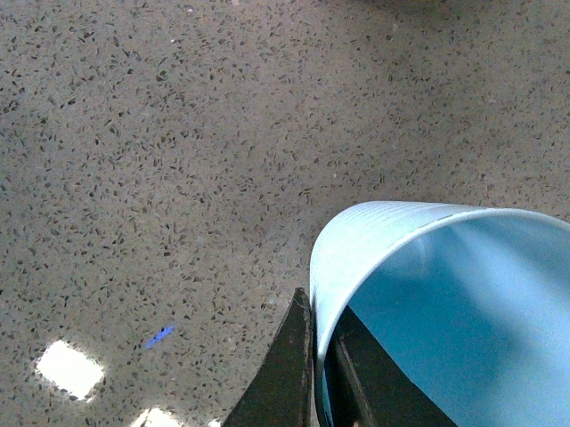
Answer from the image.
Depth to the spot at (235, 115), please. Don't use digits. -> sixteen centimetres
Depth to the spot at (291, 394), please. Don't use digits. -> six centimetres
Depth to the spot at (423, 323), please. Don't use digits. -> fourteen centimetres
